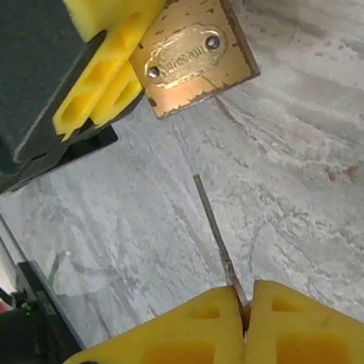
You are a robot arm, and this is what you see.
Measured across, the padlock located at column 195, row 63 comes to 0.9 inches.
